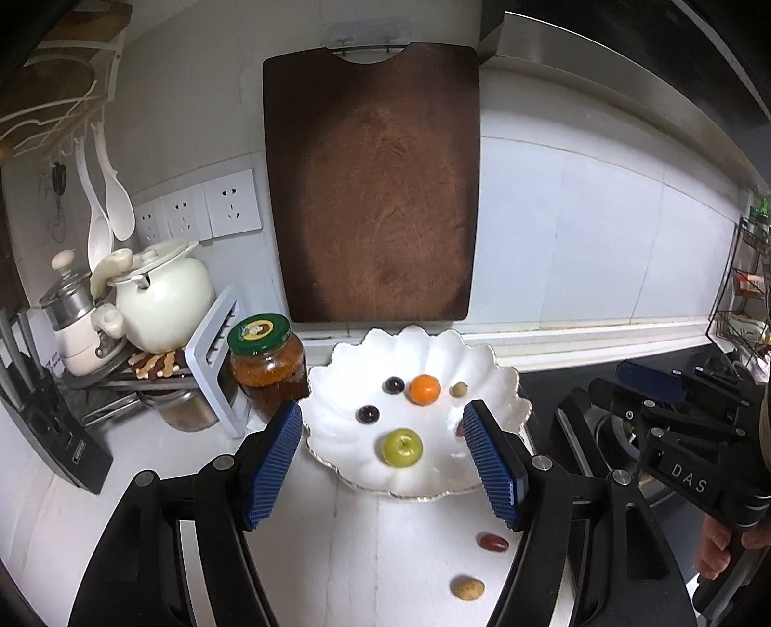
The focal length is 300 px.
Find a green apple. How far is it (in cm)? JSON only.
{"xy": [403, 448], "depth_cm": 30.6}
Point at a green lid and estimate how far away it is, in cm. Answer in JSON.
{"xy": [259, 333], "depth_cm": 33.4}
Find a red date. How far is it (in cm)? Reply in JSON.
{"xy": [491, 541], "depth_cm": 23.0}
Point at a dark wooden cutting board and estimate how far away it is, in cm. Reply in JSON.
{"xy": [374, 193], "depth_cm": 33.5}
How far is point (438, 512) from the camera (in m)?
0.28
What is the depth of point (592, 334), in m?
0.47
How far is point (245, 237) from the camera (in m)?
0.39
